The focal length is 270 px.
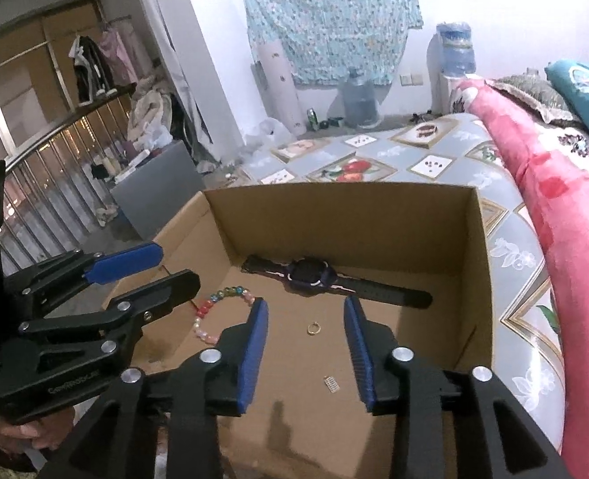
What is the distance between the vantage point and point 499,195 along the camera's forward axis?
280mm

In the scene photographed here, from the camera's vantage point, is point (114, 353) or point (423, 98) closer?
point (114, 353)

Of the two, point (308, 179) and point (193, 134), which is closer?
point (308, 179)

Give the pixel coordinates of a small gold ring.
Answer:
[313,328]

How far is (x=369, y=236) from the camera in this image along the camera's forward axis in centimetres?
25.7

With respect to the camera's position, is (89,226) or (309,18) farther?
(89,226)

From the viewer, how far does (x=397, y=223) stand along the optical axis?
0.761 feet

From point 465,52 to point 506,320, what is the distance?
186.5 cm

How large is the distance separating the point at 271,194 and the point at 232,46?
1.951 m

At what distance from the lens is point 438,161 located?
393mm

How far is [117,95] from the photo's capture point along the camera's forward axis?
1.973 meters

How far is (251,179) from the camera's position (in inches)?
21.82

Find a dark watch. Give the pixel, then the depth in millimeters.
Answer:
(308, 275), 293 millimeters

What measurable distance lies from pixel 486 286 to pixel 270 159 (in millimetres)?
550

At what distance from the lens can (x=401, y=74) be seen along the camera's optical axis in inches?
64.58

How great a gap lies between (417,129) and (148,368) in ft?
2.056

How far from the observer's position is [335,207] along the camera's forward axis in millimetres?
252

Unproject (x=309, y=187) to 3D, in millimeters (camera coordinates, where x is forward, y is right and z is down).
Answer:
(251, 14, -48)

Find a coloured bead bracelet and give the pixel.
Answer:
(217, 297)

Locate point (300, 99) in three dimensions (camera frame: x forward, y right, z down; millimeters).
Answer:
(2017, 40, -1140)

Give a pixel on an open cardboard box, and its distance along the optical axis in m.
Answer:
[342,220], 0.259 m
